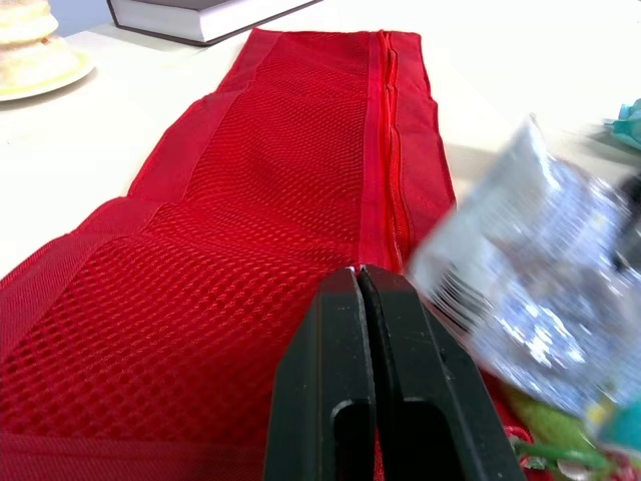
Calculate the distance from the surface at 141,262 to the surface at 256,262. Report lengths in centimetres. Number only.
3.8
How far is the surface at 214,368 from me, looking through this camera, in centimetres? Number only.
10.0
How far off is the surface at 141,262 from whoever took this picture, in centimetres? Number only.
12.9
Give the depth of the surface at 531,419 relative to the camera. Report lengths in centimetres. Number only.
9.3
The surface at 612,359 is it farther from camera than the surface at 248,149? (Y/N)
N
